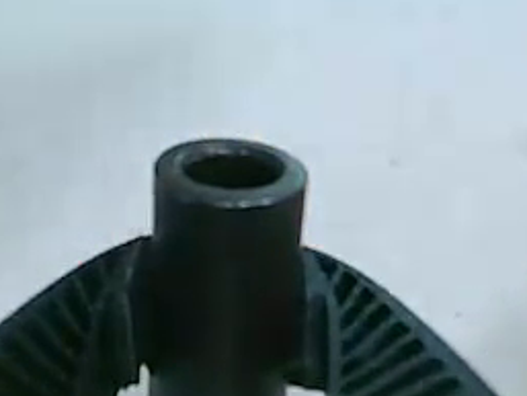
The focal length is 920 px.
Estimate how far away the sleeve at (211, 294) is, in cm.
11.2
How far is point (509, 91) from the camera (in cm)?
27.6
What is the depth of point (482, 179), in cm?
24.0
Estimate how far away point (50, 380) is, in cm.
9.8
